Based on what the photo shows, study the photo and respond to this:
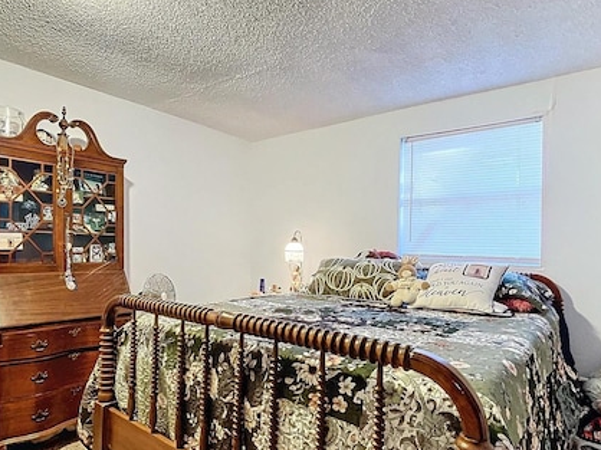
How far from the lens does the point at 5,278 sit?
7.23 ft

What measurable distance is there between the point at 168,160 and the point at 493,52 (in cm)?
260

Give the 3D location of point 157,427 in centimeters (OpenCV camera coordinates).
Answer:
(-56, 79, 149)

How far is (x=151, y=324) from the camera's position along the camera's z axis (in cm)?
162

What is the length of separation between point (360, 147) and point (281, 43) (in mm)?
1489

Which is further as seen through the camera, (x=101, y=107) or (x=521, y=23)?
(x=101, y=107)

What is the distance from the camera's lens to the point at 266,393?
120 cm

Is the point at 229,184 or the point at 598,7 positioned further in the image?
the point at 229,184

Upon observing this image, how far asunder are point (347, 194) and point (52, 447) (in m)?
2.85

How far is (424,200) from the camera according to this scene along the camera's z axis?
129 inches

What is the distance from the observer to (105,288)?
8.67 feet

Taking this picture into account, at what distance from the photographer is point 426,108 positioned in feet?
10.7

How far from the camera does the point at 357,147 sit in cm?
362

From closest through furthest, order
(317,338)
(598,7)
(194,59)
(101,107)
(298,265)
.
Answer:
1. (317,338)
2. (598,7)
3. (194,59)
4. (101,107)
5. (298,265)

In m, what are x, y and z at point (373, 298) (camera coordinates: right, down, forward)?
(0.47, 0.48, 2.59)

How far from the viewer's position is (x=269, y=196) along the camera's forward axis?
13.7 feet

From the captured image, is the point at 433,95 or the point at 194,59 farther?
the point at 433,95

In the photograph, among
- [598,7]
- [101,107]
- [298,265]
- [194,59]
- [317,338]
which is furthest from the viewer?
[298,265]

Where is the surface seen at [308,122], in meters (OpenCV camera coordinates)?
(0.06, -0.94, 3.73)

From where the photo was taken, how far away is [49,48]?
2.34 metres

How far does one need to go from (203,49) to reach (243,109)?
1047mm

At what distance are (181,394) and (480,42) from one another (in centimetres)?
235

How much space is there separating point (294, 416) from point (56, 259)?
2089 mm
